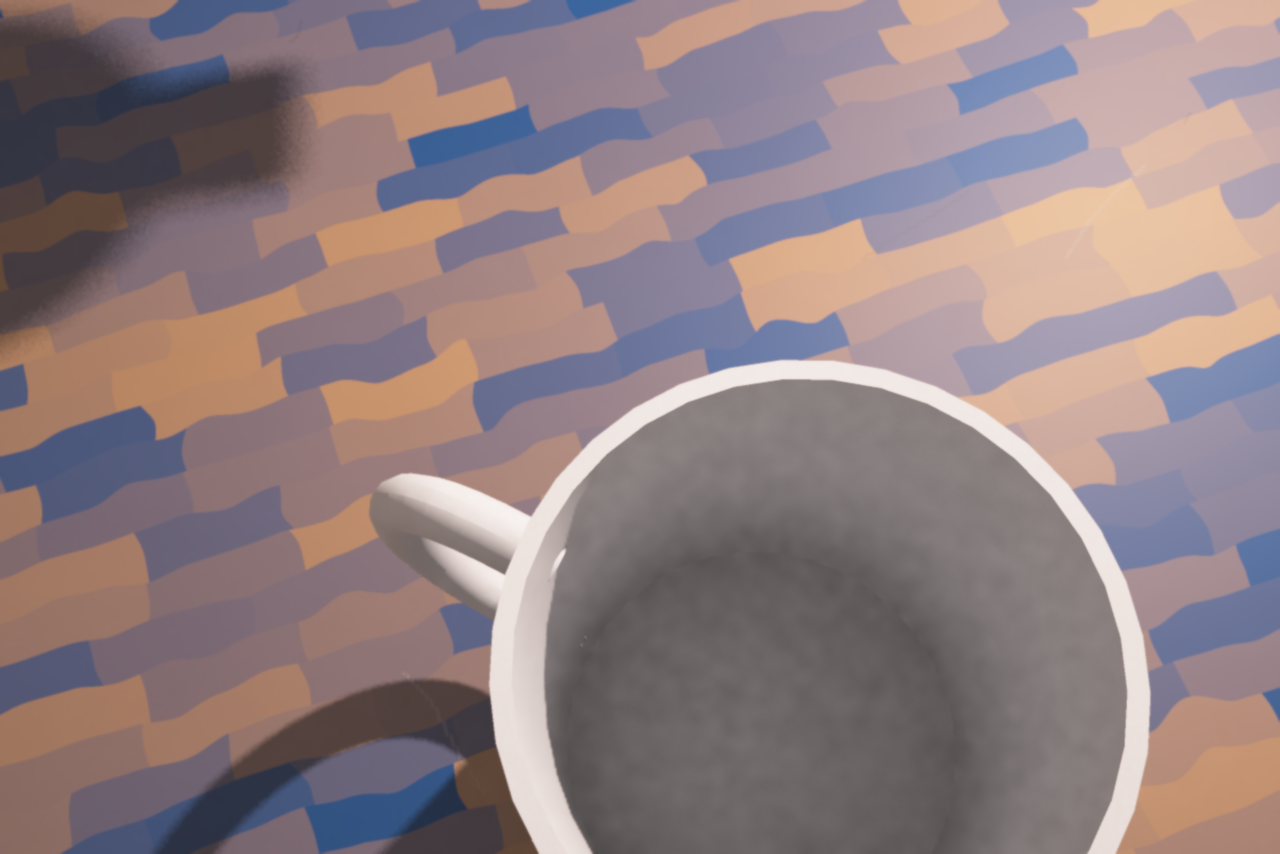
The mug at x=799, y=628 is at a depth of 269 mm.
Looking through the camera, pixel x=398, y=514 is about 195 mm away.
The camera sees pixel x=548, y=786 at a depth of 190 mm.
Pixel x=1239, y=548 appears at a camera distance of 278 mm.
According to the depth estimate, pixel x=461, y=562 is 239 mm from the camera.
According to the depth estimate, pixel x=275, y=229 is 312 mm from the camera.
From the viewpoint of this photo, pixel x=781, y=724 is 262 mm away.
